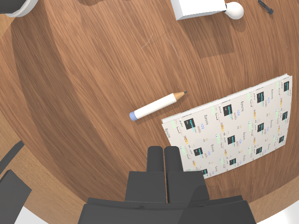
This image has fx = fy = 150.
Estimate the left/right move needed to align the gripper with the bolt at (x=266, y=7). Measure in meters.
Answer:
0.153 to the right
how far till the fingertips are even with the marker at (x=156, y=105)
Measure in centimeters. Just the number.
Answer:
9.3
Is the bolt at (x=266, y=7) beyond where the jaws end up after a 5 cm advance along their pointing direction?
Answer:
yep
